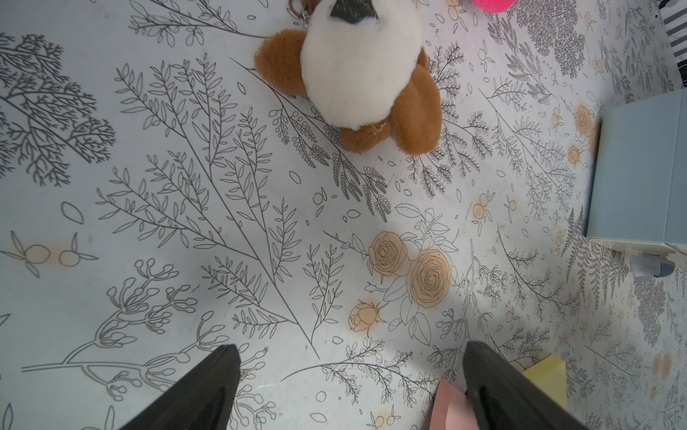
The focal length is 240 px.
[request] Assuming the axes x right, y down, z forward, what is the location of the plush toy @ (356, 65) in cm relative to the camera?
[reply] 0.4, -6.3, 10.7
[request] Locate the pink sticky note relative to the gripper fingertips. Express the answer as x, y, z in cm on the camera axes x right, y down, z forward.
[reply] 7.1, 7.4, 6.9
